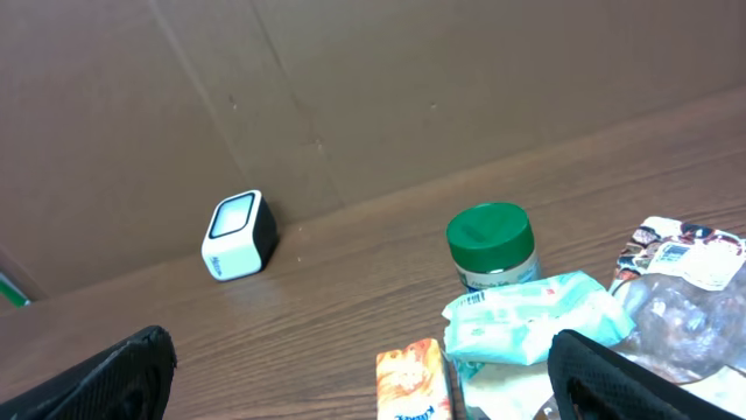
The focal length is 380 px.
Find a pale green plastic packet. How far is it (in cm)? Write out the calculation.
Pixel: (506, 319)
Edges: (444, 339), (620, 304)
Apparent size = √((620 - 444)² + (339 - 304)²) = 179 px
True size ≈ 11.1 cm
Depth = focal length × true size / apparent size = 380 × 11.1 / 179 = 23.6 cm
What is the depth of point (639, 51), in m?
0.507
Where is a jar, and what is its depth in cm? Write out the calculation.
Pixel: (487, 232)
Edges: (451, 253), (533, 237)
Apparent size = √((533 - 451)² + (253 - 237)²) = 84 px
True size ≈ 6.3 cm
Depth = focal length × true size / apparent size = 380 × 6.3 / 84 = 28.5 cm
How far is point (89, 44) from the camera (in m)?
0.571
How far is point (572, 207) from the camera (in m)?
0.424
